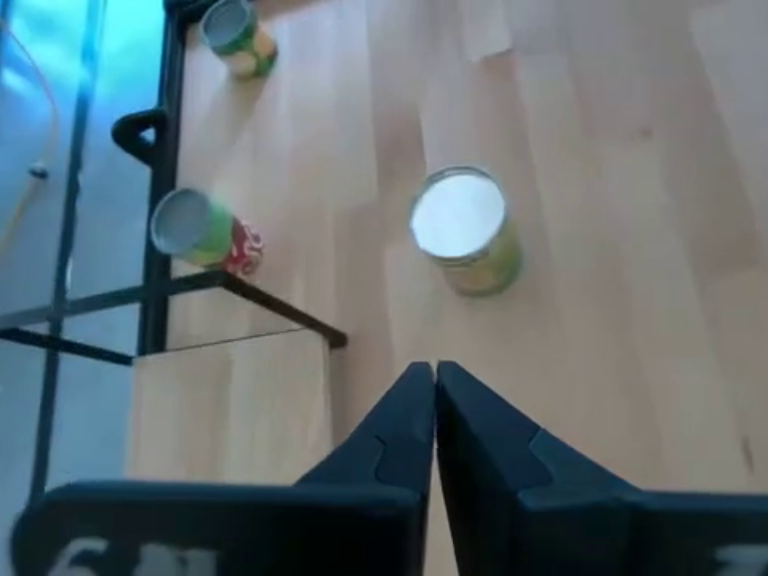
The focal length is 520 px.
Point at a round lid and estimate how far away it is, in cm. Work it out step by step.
Pixel: (458, 216)
Endpoints: (429, 253), (487, 176)
Apparent size = sqrt((487 - 429)^2 + (253 - 176)^2) = 96 px
Physical size: about 6.5 cm
Distance = focal length * physical size / apparent size = 520 * 6.5 / 96 = 35.2 cm
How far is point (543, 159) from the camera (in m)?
0.44
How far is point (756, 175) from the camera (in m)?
0.38
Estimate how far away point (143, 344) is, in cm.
51.2
